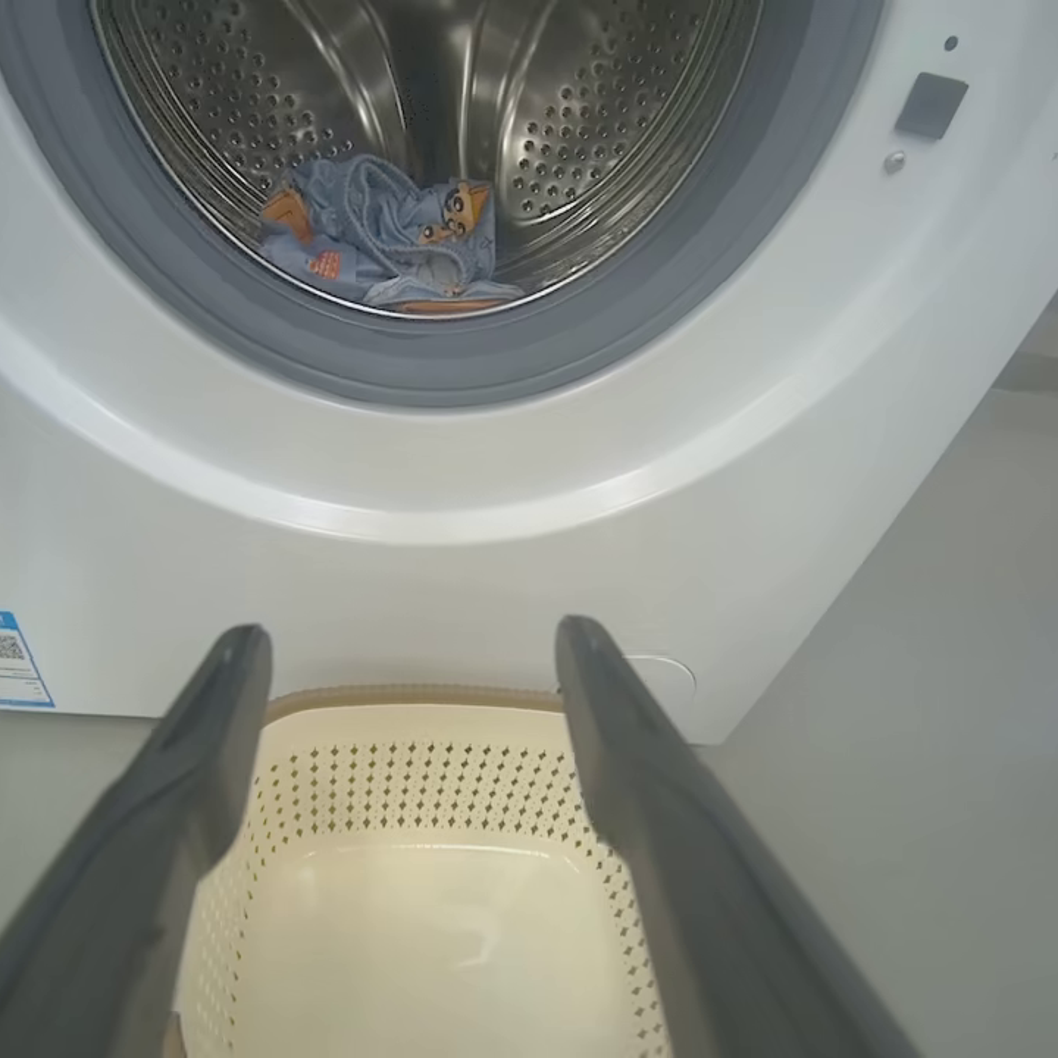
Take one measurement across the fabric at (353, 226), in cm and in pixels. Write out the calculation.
Real size ≈ 13.8 cm
Endpoints: (268, 205), (493, 260)
Apparent size = √((493 - 268)² + (260 - 205)²) = 232 px
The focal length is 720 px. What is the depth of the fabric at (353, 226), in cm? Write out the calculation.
Distance = focal length × real size / apparent size = 720 × 13.8 / 232 = 42.8 cm
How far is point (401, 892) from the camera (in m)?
0.455
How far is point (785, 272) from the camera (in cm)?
31.4
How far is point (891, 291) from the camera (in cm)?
31.3
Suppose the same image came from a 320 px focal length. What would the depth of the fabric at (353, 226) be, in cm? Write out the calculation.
Distance = focal length × real size / apparent size = 320 × 13.8 / 232 = 19.0 cm
